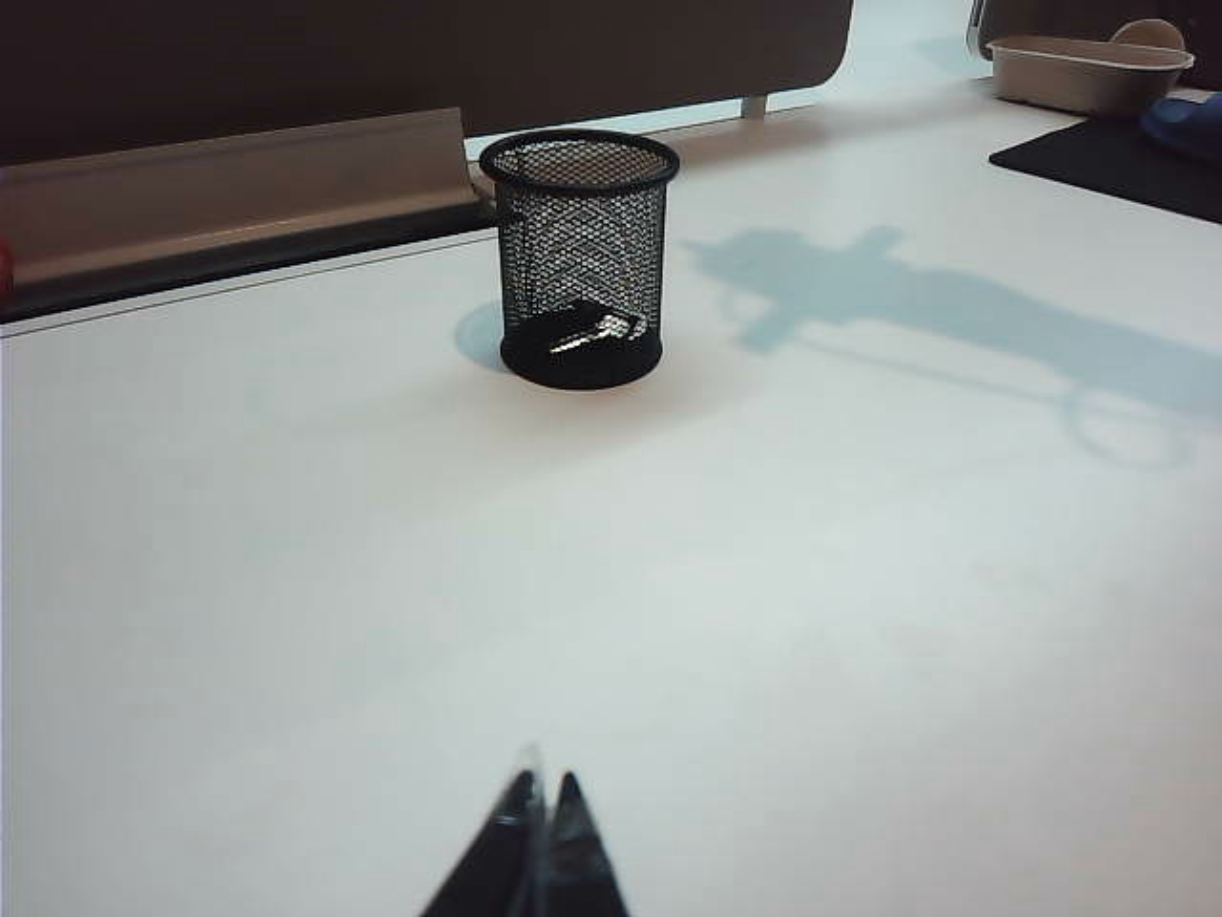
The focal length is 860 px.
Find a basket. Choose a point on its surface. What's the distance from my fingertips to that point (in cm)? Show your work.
Where the fingertips would meet: at (542, 808), depth ≈ 9.5 cm
Basket: at (577, 258), depth ≈ 38.7 cm
Ahead = object depth − fingertip depth = 38.7 − 9.5 = 29.2 cm
Right of the fingertips ≈ -1.3 cm
Down from the fingertips ≈ -12.8 cm
Distance = √(ahead² + right² + down²) = √(29.2² + (-1.3)² + (-12.8)²) = 31.9 cm
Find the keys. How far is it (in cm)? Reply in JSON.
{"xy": [594, 335], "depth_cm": 40.8}
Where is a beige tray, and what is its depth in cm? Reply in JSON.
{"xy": [1089, 73], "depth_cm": 83.2}
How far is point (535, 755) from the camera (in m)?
0.249
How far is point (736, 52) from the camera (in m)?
0.775
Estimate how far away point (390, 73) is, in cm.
62.5
